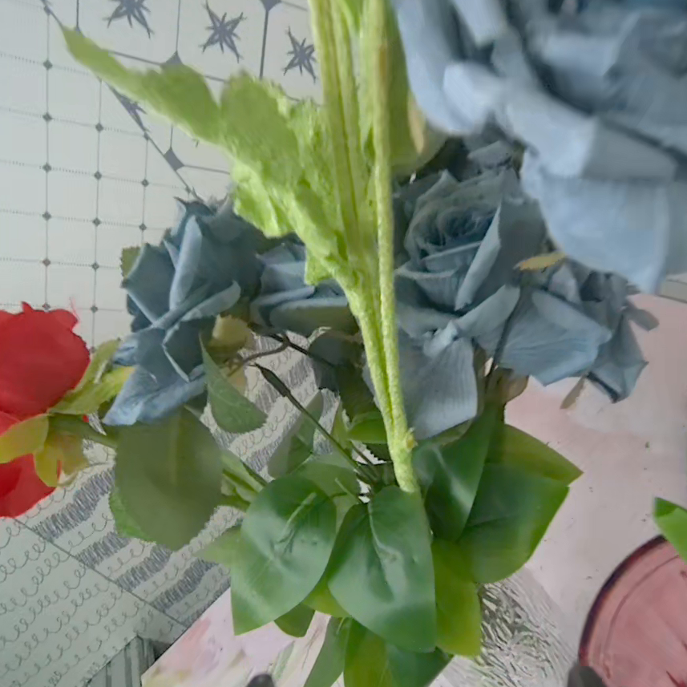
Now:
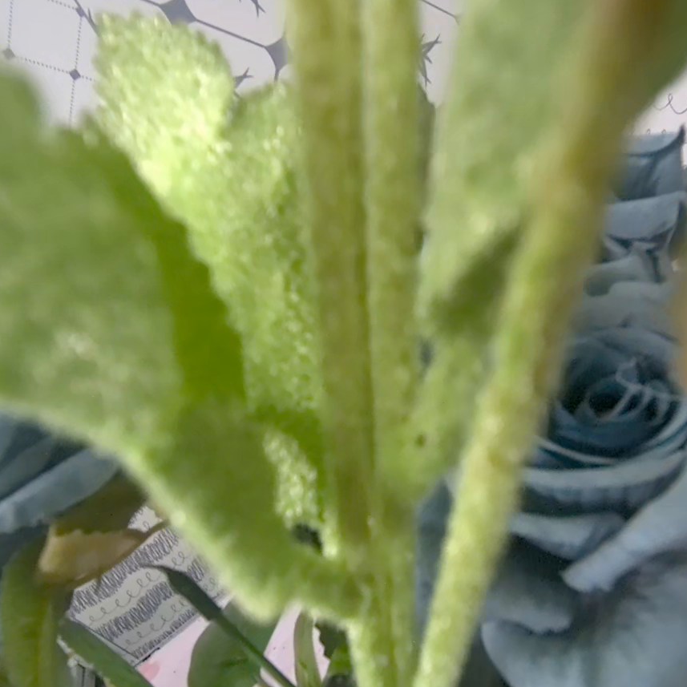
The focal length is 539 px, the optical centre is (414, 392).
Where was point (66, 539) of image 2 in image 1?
[225, 319]
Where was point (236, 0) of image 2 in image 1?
[220, 52]
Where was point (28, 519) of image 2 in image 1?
[206, 314]
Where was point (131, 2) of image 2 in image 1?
[139, 65]
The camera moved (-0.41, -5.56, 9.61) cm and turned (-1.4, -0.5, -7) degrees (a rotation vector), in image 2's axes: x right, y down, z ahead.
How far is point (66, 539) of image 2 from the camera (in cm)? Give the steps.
In image 1: (225, 319)
Lens distortion: small, but non-square pixels can throw off triangulation
Depth by eye ≈ 8.5 cm
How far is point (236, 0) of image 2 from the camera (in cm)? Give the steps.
In image 1: (220, 52)
Lens distortion: small, but non-square pixels can throw off triangulation
Depth by eye ≈ 43.1 cm
